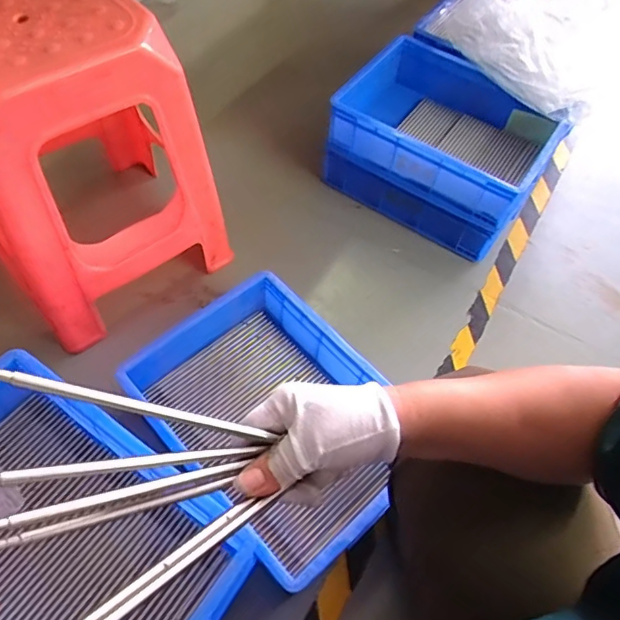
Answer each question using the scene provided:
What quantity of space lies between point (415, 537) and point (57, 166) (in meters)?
1.022

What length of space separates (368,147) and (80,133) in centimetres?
57.4

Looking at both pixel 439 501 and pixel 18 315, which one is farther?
pixel 18 315

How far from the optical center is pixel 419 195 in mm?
1011

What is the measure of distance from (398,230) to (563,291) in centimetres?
34.9

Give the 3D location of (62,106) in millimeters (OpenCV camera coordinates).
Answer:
(-297, -243, 622)

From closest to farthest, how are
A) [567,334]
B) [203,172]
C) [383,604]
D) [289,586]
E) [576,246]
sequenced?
1. [289,586]
2. [383,604]
3. [203,172]
4. [567,334]
5. [576,246]

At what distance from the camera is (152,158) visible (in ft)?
3.538

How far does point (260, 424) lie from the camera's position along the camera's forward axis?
0.346m

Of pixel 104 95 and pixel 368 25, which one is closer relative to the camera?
pixel 104 95

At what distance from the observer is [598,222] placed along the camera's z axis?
1074mm

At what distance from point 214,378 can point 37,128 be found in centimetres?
44.4

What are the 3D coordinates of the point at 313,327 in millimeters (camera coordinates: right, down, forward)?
(6, 29, 849)

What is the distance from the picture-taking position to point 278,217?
47.45 inches

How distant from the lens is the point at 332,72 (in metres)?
1.246

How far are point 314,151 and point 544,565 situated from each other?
38.20 inches

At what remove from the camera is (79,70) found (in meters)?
0.610

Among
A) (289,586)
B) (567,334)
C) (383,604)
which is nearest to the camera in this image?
(289,586)

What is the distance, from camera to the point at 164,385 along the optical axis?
0.832 meters

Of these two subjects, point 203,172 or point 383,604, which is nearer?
point 383,604

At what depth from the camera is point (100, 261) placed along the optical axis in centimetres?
79.2

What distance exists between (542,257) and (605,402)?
778mm

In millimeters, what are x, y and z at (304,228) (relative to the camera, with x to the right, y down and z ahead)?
(-13, -185, 1170)
